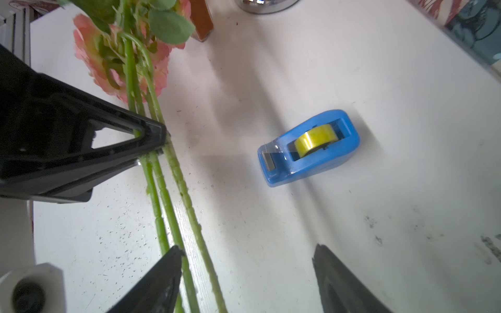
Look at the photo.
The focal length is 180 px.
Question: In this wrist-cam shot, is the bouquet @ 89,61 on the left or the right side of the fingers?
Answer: left

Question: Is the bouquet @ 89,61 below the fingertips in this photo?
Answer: no

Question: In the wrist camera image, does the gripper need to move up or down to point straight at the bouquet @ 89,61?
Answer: up

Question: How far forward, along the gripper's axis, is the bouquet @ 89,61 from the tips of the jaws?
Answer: 10.2 cm

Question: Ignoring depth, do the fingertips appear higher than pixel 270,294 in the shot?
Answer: yes

